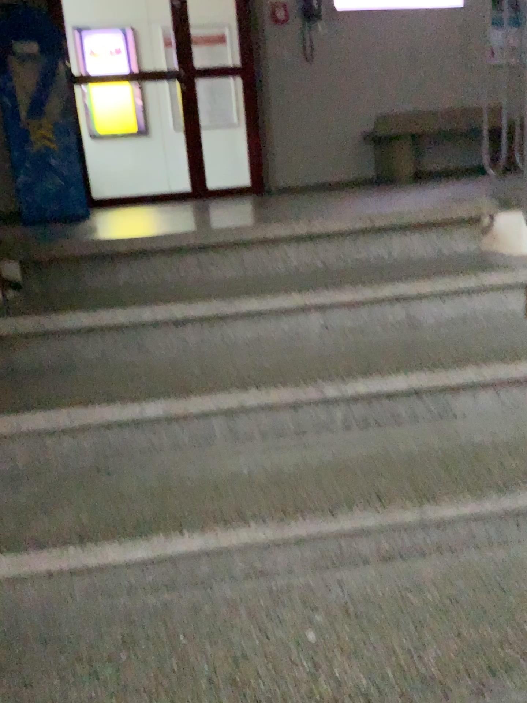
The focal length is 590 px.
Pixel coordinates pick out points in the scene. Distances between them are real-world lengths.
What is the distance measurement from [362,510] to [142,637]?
1.58 feet

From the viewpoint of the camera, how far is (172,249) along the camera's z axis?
1.92 meters

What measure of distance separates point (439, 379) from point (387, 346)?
190 mm

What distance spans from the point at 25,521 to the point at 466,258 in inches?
56.0

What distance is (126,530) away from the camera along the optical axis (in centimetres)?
118

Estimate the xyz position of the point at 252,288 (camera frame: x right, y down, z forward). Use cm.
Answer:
(-3, -17, 179)

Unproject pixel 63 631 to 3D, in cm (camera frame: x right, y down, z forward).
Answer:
(-38, 55, 112)

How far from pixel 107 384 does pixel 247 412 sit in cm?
40

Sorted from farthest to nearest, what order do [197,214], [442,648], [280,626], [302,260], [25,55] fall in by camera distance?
[25,55], [197,214], [302,260], [280,626], [442,648]

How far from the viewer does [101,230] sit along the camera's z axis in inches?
109

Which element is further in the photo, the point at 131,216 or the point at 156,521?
the point at 131,216

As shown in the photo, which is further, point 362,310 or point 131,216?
point 131,216

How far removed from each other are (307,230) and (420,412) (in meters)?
0.73

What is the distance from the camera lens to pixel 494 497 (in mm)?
1206

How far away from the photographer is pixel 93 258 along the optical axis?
1978 mm

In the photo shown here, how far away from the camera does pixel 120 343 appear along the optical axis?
169 centimetres

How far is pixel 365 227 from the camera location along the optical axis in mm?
1926

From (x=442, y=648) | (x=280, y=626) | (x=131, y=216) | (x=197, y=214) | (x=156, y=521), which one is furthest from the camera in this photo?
(x=131, y=216)

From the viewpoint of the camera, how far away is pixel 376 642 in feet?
3.44

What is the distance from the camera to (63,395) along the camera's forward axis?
1513mm

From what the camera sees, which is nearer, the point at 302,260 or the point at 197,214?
the point at 302,260

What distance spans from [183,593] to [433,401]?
0.75 metres

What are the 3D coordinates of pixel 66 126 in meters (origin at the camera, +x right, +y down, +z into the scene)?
(-1.07, -1.19, 3.22)
